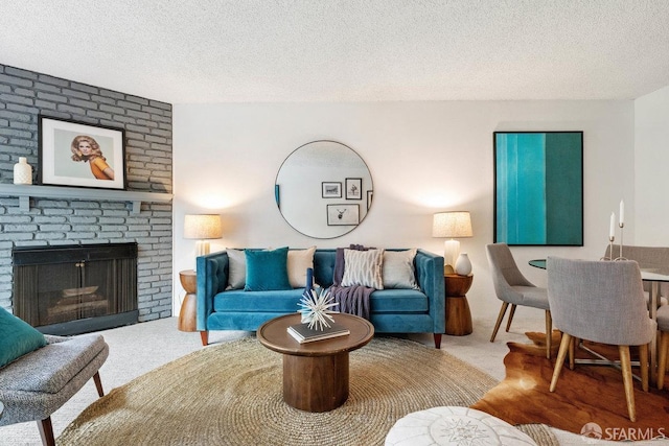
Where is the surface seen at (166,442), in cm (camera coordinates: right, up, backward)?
(-83, -109, -153)

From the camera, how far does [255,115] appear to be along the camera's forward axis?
3.71 metres

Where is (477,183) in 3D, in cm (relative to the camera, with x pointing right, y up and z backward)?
(168, 47, -363)

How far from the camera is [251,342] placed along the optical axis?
2.82 meters

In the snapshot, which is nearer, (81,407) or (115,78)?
(81,407)

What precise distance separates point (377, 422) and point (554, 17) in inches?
113

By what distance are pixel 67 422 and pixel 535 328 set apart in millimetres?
3808

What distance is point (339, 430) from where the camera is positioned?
5.25 ft

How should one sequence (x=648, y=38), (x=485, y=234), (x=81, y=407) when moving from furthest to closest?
(x=485, y=234)
(x=648, y=38)
(x=81, y=407)

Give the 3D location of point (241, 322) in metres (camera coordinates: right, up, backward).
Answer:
(-0.82, -0.88, -2.74)

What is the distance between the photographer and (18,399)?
1291 mm

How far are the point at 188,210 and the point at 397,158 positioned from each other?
2585 millimetres

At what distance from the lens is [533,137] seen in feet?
11.7

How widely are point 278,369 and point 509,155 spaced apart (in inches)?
131

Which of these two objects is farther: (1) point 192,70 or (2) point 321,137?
(2) point 321,137

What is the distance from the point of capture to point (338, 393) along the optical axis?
1.79 m

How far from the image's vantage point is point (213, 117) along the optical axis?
371 cm

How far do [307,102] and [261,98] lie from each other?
0.54 metres

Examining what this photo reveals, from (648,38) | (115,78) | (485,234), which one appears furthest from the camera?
(485,234)

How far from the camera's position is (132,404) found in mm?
1840

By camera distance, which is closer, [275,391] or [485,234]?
[275,391]

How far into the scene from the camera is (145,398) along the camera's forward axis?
1907 millimetres

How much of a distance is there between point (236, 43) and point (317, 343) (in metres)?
2.33
